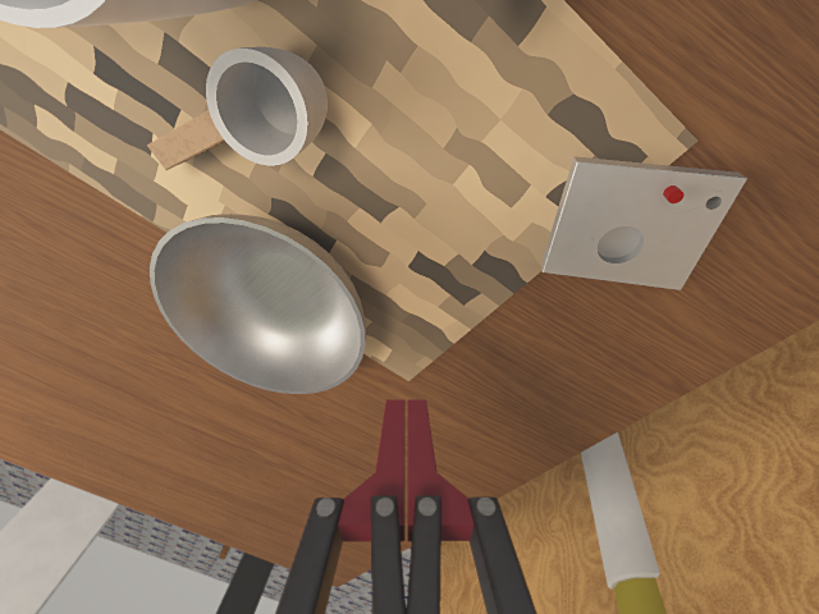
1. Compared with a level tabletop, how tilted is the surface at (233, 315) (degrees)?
Approx. 39°
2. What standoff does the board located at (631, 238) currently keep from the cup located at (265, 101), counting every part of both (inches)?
Approx. 5.0 inches
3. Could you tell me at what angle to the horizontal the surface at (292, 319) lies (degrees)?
Approx. 2°
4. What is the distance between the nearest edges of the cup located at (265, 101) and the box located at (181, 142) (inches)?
Approx. 0.4 inches
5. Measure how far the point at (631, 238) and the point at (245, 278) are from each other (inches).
Approx. 9.8 inches
